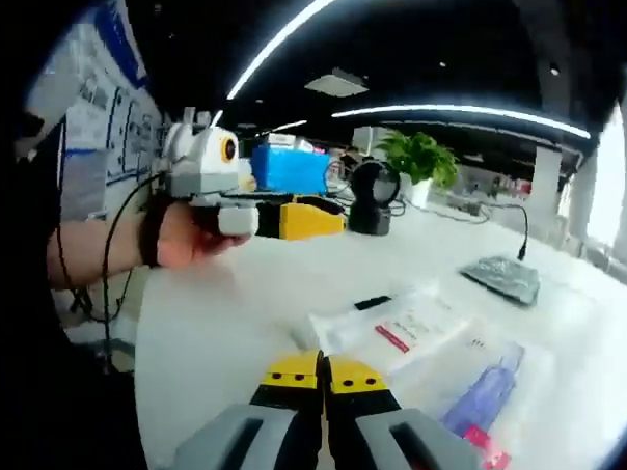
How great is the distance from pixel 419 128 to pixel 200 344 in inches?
225.76

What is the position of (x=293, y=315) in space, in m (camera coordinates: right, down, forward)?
(-0.017, 0.066, 0.173)

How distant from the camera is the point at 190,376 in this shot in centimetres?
10.1

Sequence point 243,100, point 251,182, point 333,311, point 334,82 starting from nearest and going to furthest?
point 333,311 < point 251,182 < point 334,82 < point 243,100

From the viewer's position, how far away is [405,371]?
4.19 inches

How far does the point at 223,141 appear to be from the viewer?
0.193 metres

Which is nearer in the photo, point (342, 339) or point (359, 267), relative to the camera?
point (342, 339)

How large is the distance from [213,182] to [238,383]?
0.560 ft

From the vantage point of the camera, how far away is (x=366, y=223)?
38.6cm

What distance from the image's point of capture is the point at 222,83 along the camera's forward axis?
12.347 feet

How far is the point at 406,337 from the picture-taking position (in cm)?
13.2

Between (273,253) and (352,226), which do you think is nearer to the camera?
(273,253)

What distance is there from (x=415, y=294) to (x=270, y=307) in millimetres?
137

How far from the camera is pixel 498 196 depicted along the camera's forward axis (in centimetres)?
82.6

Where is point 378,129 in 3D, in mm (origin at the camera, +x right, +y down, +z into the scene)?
(1563, -2684, 4908)

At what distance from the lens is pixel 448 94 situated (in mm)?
2741

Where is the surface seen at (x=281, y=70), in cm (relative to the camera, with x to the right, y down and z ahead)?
(-68.3, -314.0, 330.0)

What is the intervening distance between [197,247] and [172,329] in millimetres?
112

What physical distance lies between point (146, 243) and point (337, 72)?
410.4 cm

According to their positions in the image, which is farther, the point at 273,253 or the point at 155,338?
the point at 273,253

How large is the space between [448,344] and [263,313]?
149 mm

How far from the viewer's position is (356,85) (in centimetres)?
331.6

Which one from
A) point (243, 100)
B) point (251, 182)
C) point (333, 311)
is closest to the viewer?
point (333, 311)
